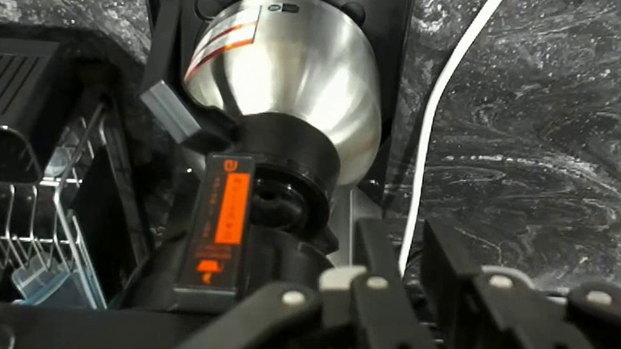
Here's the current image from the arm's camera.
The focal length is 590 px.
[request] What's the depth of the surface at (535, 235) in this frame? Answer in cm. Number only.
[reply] 71.7
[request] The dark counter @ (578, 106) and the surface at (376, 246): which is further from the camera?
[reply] dark counter @ (578, 106)
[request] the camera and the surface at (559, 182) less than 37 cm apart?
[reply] no
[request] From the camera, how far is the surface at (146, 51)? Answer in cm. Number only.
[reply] 55.7
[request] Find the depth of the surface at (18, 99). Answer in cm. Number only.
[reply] 43.0
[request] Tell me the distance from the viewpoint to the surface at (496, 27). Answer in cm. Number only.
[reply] 52.9
